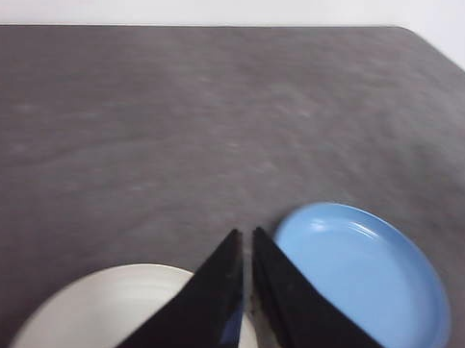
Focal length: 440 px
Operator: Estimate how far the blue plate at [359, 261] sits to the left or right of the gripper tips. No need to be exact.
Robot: Right 13cm.
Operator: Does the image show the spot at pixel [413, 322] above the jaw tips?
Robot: No.
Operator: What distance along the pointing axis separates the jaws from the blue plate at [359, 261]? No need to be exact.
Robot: 33cm.
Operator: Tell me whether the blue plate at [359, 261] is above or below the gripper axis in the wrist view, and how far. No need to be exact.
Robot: Down 25cm.
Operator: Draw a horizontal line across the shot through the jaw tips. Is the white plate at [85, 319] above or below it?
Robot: Below.
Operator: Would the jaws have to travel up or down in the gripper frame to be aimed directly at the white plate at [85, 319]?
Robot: Down.
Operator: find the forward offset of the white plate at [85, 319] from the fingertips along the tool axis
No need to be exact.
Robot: 20cm.
